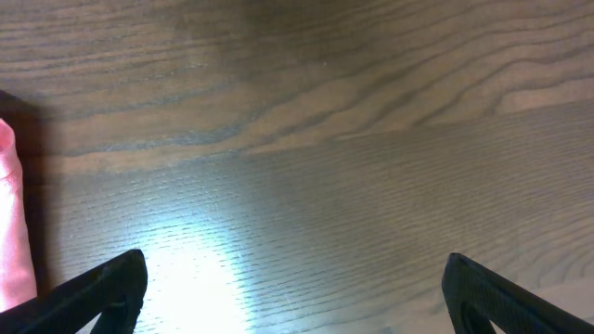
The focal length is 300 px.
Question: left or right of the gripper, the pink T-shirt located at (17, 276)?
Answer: left

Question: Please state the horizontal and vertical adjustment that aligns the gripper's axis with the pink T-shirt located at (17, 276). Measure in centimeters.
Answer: 19.9 left, then 9.0 down

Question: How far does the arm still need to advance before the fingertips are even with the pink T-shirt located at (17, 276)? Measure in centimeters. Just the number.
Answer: 8.8

